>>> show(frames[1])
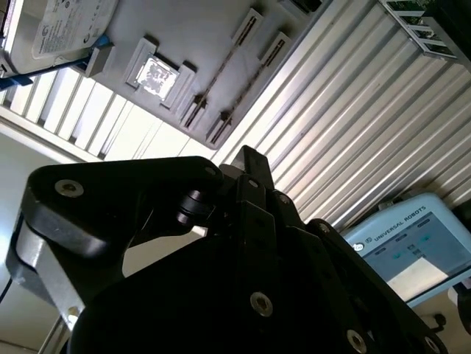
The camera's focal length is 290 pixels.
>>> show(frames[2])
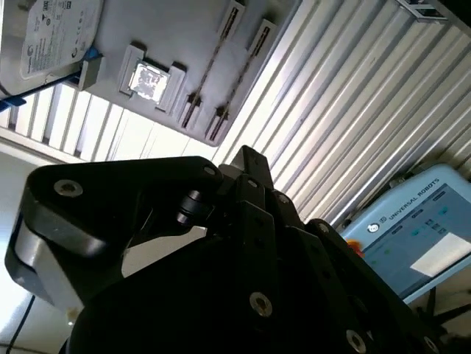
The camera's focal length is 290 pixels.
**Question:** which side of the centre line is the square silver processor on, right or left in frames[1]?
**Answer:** left

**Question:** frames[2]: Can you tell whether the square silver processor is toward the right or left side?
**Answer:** left

